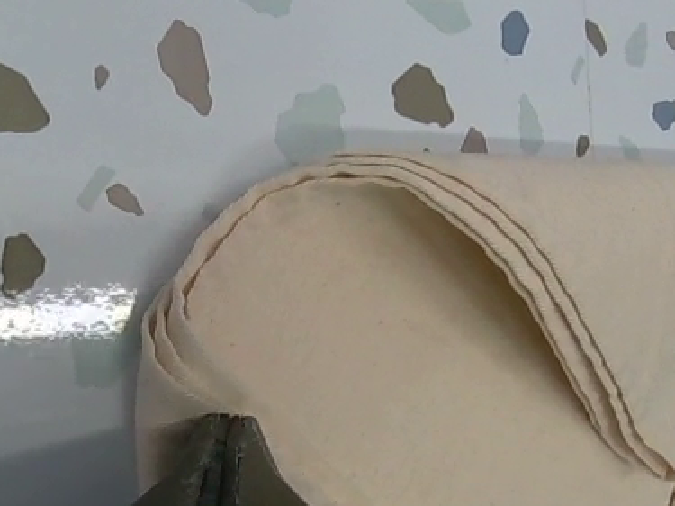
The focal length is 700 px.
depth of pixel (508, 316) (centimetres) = 20.0
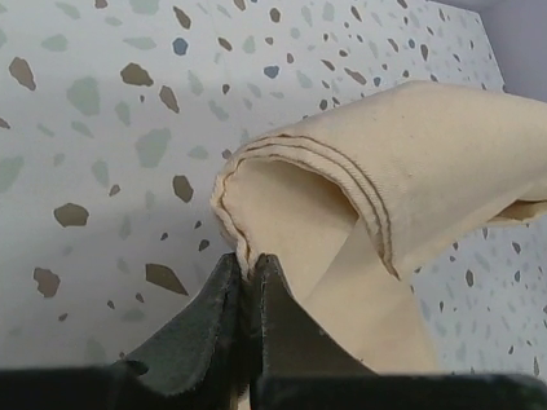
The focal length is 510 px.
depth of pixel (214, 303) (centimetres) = 10.4
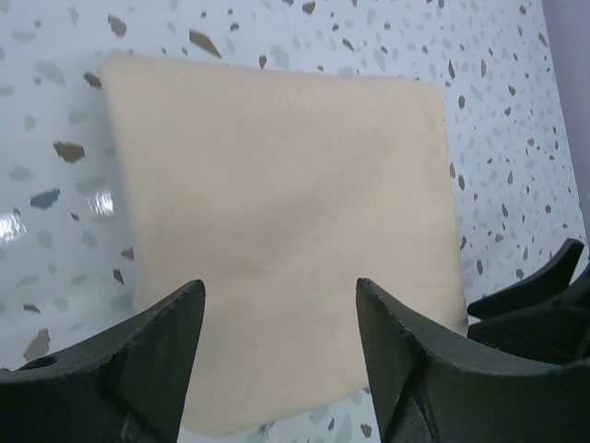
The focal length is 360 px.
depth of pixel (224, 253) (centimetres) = 25.3
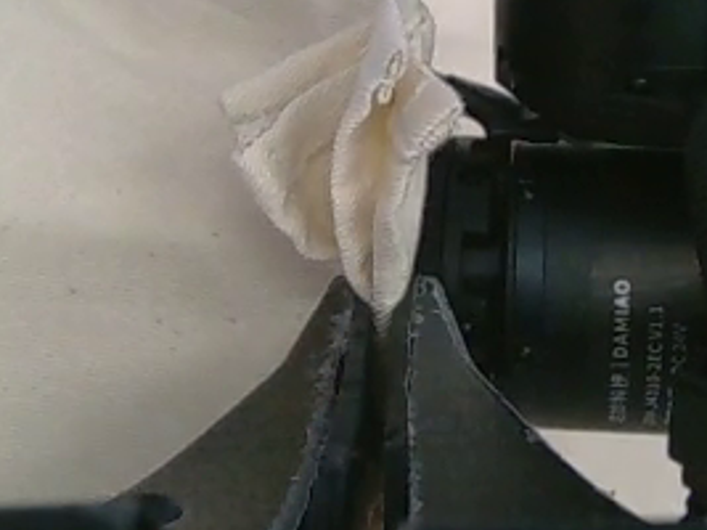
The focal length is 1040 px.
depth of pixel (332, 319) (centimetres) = 12.7
